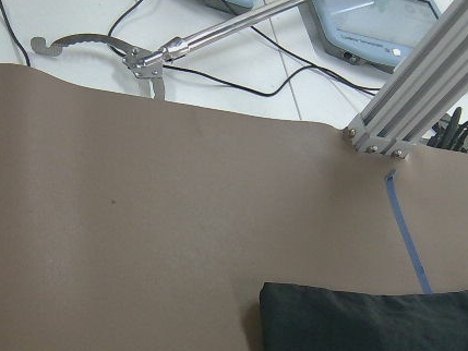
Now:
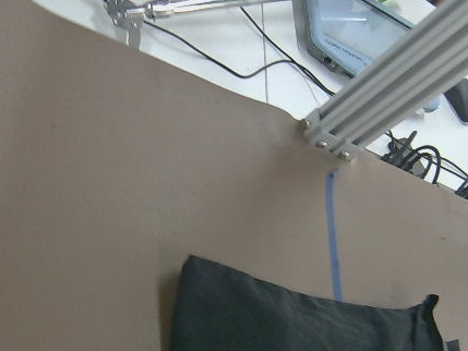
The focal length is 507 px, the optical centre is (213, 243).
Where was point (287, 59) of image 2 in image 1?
[307, 65]
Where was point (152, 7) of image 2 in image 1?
[167, 50]
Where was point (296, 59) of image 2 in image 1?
[316, 62]
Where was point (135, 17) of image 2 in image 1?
[154, 65]
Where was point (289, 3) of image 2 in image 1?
[295, 9]
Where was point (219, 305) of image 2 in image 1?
[309, 328]
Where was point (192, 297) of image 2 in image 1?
[280, 326]
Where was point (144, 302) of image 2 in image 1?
[235, 342]
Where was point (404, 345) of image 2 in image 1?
out of view
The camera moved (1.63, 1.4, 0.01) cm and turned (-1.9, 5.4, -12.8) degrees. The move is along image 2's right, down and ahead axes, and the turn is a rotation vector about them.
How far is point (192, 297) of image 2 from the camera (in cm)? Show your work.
In image 1: (280, 326)
Lens distortion: small
With the camera's turn undone = (280, 326) rotated by (1.9, -5.4, 12.8) degrees = (214, 316)
Disparity in x = 214 - 192 = 22 px
Pixels from centre = 214 - 213 = 1 px
Depth = (focal length * move right - pixels from centre * move ahead) / disparity = (507 * 1.63 - 1 * 0.01) / 22 = (826.41 - 0.01) / 22 = 826.4 / 22 = 37.6 cm
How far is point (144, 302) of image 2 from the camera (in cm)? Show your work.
In image 1: (235, 342)
Lens distortion: small
With the camera's turn undone = (235, 342) rotated by (1.9, -5.4, 12.8) degrees = (167, 322)
Disparity in x = 167 - 144 = 23 px
Pixels from centre = 167 - 213 = -46 px
Depth = (focal length * move right - pixels from centre * move ahead) / disparity = (507 * 1.63 - (-46) * 0.01) / 23 = (826.41 - (-0.46)) / 23 = 826.87 / 23 = 36.0 cm
